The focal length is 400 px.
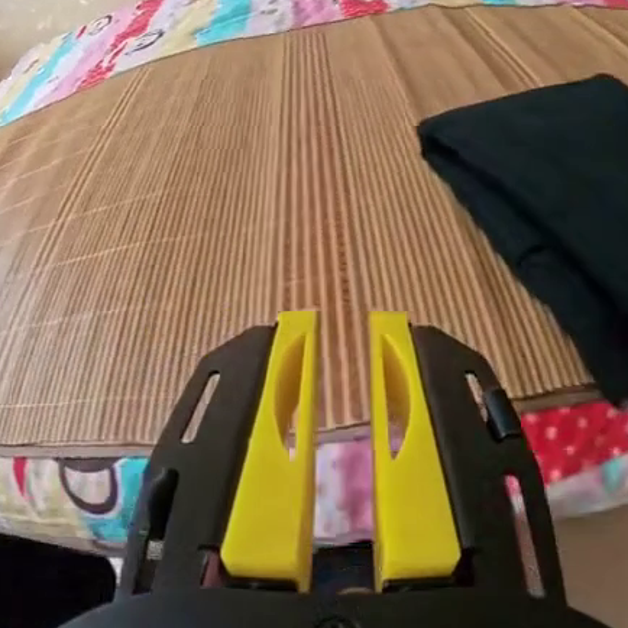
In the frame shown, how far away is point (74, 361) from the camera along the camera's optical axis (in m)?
0.38

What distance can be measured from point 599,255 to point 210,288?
344 millimetres

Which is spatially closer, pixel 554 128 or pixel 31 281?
pixel 554 128

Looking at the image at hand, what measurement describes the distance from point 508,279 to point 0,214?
0.79 m

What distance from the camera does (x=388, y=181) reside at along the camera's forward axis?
0.43m

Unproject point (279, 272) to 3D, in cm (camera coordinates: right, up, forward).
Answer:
(-3.3, 3.9, 38.8)

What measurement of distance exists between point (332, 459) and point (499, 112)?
0.36 m

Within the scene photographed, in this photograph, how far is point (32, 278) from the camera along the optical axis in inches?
18.62

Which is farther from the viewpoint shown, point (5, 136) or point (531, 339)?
point (5, 136)

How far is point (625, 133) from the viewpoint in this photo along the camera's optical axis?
0.30 metres

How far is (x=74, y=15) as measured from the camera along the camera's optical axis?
50.20 inches

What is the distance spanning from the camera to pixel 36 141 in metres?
0.73

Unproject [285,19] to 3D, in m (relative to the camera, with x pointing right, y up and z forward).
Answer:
(-0.075, 0.686, 0.811)

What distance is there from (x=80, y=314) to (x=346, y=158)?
35.4 centimetres

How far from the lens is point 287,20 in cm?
80.5

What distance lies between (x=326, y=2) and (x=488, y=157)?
82.7 centimetres

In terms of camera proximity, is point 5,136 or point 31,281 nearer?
point 31,281

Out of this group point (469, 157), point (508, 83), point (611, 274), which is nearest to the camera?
point (611, 274)

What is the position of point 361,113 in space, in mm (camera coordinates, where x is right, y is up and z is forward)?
(61, 274, 517)

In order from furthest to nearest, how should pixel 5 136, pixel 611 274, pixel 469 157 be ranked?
pixel 5 136, pixel 469 157, pixel 611 274

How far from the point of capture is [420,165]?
0.44 metres

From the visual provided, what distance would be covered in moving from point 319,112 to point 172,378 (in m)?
0.41

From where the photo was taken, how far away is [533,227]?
31.0cm
